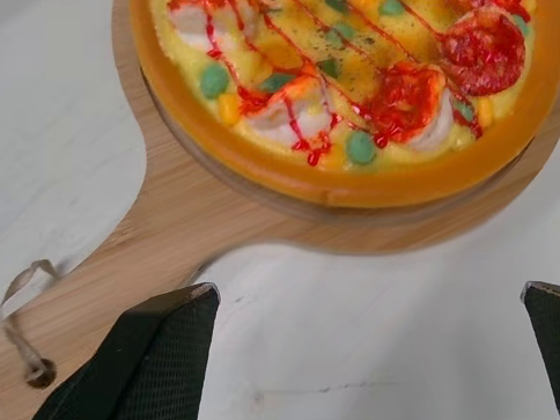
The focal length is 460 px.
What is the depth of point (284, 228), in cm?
16.9
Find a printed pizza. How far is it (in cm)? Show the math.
Position in the image: (354, 73)
Opposite edges: (181, 74), (527, 74)
Span in the image = 527 − 181 = 346 px
Actual span ≈ 12.7 cm
Depth = focal length × actual span / span in the image = 460 × 12.7 / 346 = 16.9 cm
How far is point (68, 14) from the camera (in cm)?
18.9
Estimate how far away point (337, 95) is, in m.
0.16
